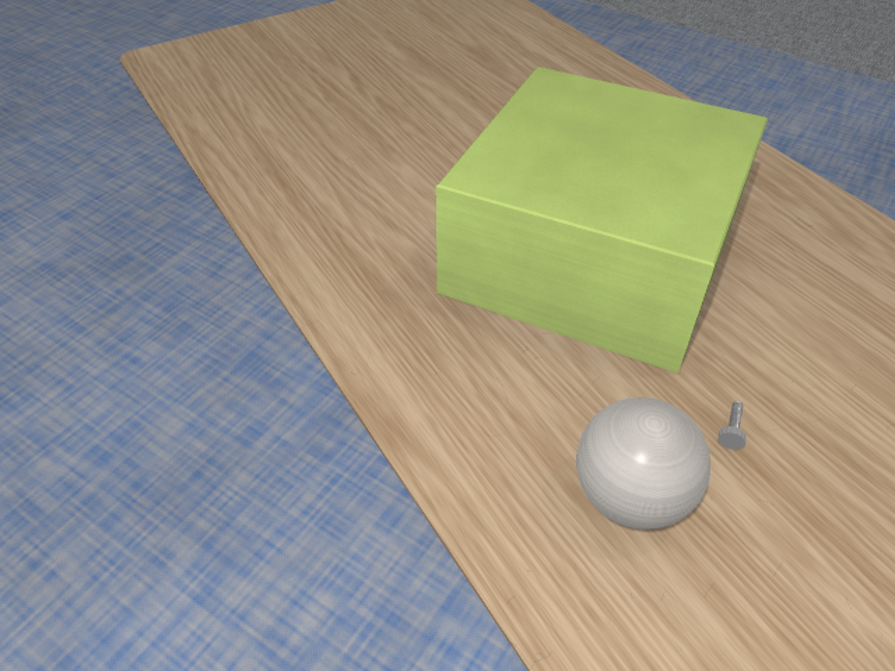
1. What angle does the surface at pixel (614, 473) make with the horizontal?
approx. 56°
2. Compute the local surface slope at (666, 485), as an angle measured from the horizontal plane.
approx. 53°
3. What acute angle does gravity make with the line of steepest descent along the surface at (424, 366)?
approx. 90°
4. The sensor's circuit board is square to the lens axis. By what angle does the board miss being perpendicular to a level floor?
approx. 46°
